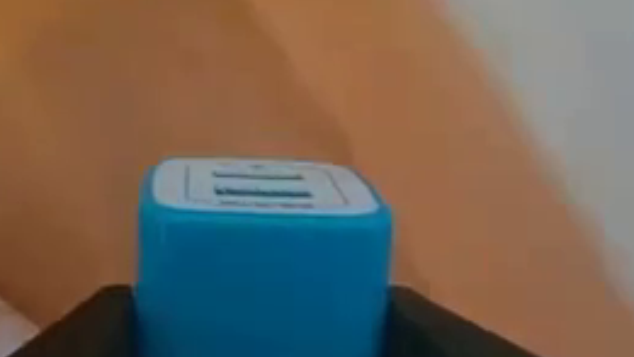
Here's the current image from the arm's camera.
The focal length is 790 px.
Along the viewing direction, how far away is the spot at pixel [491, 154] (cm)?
about 17 centimeters

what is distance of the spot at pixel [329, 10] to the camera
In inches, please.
about 7 inches

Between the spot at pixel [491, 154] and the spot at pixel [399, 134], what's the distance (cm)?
about 2 centimeters

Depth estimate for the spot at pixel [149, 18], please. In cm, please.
about 16 centimeters

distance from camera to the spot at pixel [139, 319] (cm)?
about 9 centimeters

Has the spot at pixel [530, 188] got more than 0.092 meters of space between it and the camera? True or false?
true

